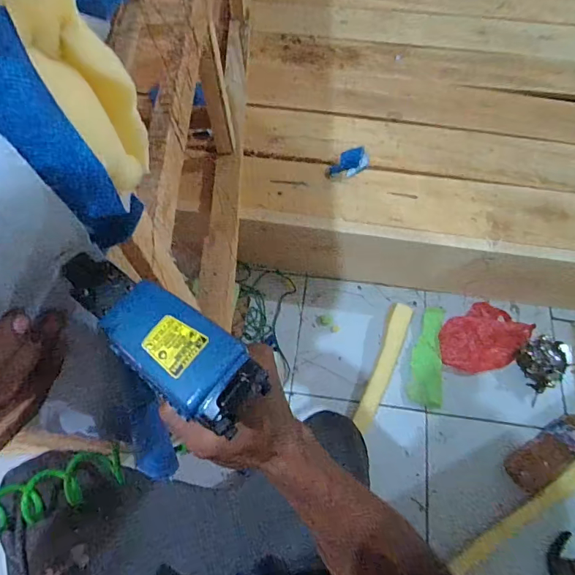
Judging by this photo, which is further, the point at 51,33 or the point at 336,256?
the point at 336,256

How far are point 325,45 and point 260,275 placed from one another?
2.209 feet

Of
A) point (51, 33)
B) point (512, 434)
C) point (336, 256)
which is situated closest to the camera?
point (51, 33)

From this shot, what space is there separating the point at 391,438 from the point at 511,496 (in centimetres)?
24.6

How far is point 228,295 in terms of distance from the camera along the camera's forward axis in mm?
765

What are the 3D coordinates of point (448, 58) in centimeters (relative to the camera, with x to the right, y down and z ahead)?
(41.6, -59.2, 108.3)

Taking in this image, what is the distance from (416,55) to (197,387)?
4.090 feet

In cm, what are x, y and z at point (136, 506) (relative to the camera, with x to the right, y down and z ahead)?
(-20.4, 29.6, 56.6)

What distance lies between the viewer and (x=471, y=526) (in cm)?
79.0

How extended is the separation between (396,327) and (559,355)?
1.114ft

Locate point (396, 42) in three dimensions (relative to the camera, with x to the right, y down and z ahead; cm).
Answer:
(29.4, -66.3, 113.7)

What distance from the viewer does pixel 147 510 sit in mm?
569

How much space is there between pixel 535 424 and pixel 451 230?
1.387 ft

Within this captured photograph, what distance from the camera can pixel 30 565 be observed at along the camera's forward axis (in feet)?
1.729

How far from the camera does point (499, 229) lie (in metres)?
0.866

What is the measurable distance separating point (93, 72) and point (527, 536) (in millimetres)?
984

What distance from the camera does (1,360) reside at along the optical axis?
0.797 ft

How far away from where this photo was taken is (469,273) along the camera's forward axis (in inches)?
39.02

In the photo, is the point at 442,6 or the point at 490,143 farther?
the point at 442,6

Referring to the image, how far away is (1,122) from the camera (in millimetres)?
162

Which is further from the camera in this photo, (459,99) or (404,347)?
(459,99)

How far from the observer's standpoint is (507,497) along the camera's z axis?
814 mm

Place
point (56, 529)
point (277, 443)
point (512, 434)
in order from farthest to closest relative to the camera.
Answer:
1. point (512, 434)
2. point (56, 529)
3. point (277, 443)
